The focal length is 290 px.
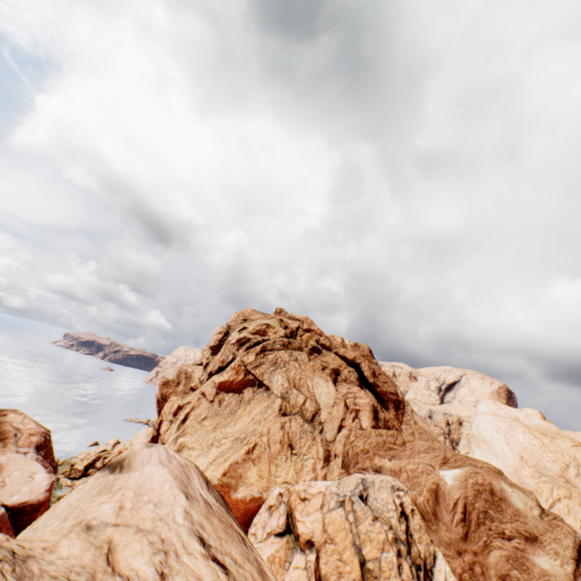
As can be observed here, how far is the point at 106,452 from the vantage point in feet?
196

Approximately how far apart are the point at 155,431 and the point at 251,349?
1726cm

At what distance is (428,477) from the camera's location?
2345cm

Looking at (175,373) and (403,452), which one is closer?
(403,452)

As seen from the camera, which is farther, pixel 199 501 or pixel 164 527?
pixel 199 501

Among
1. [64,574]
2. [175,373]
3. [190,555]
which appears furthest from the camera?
[175,373]

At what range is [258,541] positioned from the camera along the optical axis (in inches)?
915

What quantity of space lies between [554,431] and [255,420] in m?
31.4

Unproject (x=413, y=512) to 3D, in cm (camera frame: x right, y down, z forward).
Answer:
(939, 1694, 2217)

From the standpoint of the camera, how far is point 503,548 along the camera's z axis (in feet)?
64.2

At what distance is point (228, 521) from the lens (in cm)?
297

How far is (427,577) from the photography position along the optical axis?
64.6 ft

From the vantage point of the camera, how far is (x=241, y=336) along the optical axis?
38562mm

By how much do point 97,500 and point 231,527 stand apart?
1283mm

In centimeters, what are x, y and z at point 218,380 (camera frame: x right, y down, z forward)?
(-879, 1100, 3538)

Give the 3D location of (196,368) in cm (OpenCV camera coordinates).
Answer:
(-1600, 1322, 4947)

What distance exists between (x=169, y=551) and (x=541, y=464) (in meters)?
38.0

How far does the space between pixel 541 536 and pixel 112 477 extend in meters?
29.3

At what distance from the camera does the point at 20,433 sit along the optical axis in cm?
3372

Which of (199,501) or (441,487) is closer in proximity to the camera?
(199,501)

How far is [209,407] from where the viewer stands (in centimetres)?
3397

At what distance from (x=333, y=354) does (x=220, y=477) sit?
75.5ft

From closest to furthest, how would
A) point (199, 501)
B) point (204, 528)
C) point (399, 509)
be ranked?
1. point (204, 528)
2. point (199, 501)
3. point (399, 509)
